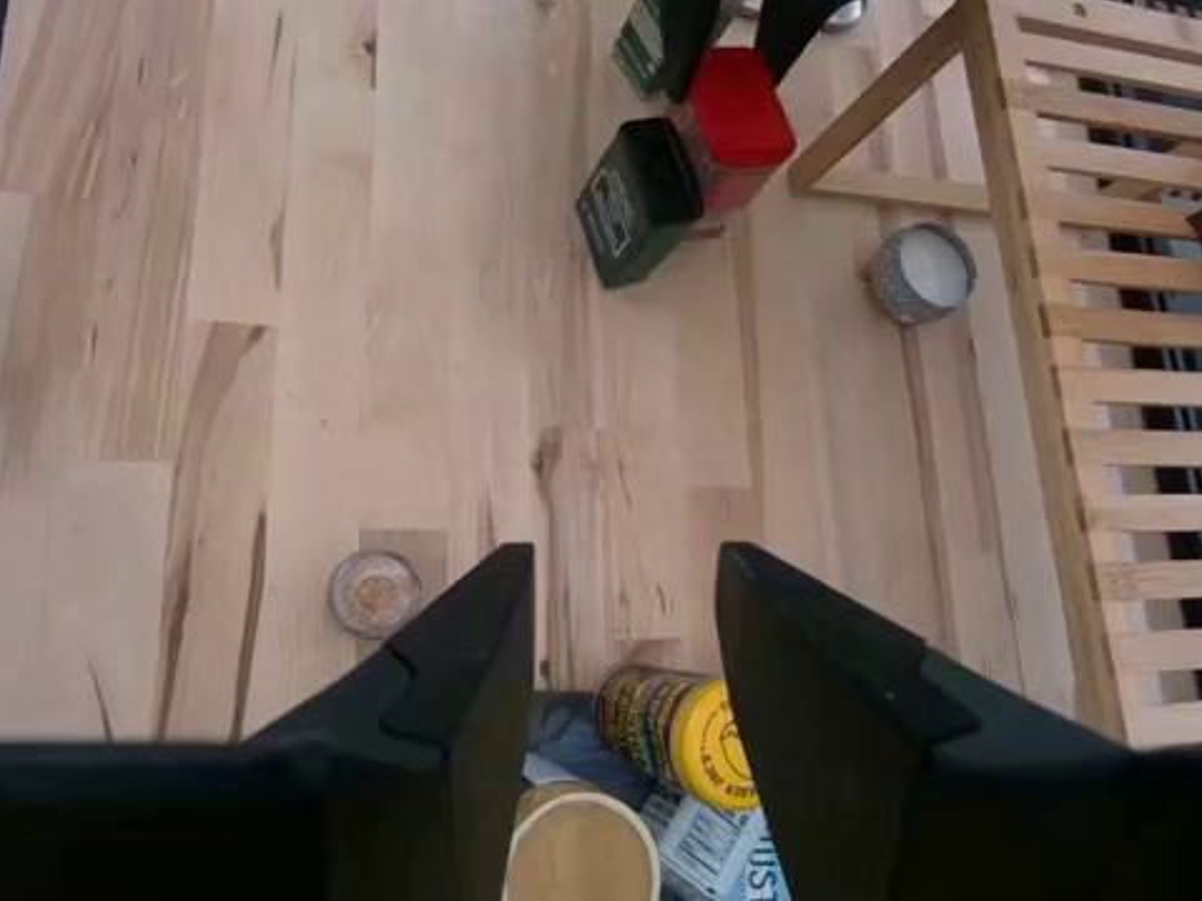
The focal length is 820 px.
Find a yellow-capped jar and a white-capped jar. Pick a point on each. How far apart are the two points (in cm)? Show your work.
Yellow-capped jar: at (666, 734), depth ≈ 32.6 cm
White-capped jar: at (922, 269), depth ≈ 50.2 cm
Offset in the image plane ≈ 28.8 cm
Depth offset = 50.2 − 32.6 = 17.6 cm
Straight-line distance = √(offset in the image plane² + depth offset²) = √(28.8² + 17.6²) = 33.8 cm
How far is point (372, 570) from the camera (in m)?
0.345
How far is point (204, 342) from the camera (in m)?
0.403
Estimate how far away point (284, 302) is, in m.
0.419
